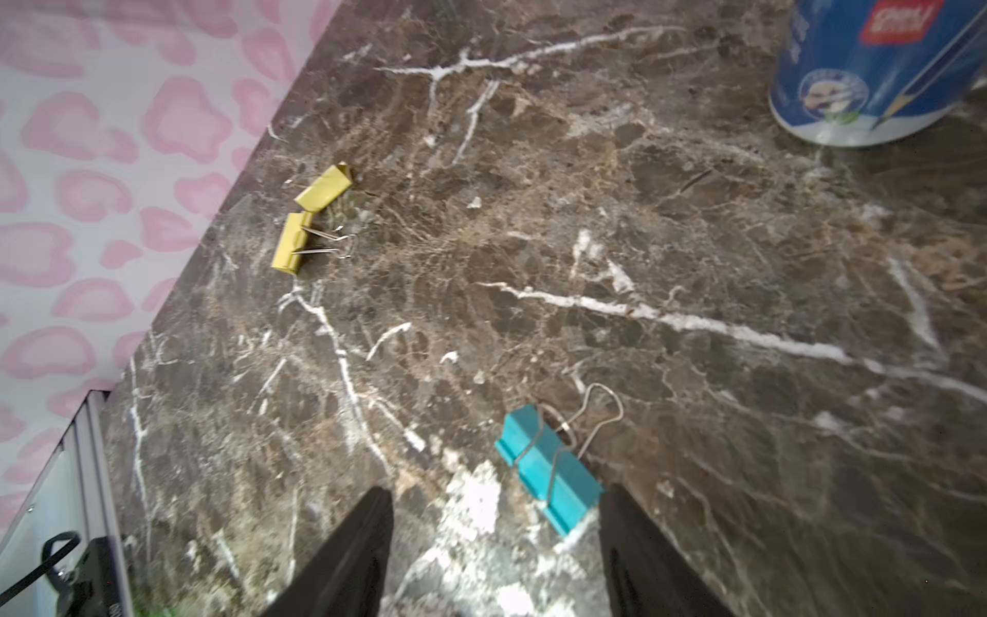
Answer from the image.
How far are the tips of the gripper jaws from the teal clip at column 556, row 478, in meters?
0.072 m
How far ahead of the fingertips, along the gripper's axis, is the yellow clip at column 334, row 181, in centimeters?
26.3 cm
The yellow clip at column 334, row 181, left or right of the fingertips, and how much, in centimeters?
14.3 cm left
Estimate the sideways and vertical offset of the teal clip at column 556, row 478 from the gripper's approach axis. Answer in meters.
0.030 m right; 0.046 m down
